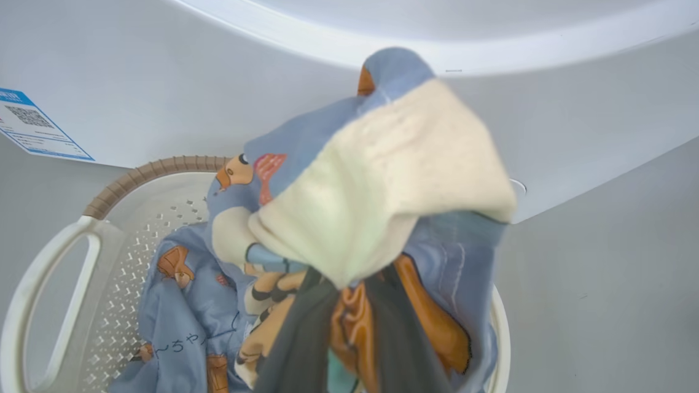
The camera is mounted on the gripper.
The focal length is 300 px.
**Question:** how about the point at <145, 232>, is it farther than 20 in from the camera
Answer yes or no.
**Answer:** no

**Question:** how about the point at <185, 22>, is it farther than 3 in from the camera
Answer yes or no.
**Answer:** yes

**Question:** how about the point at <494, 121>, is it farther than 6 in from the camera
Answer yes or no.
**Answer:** yes

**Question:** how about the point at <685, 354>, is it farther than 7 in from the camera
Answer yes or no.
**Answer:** yes

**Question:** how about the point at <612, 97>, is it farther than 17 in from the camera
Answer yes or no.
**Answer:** no

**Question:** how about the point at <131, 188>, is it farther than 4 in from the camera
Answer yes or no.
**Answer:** yes

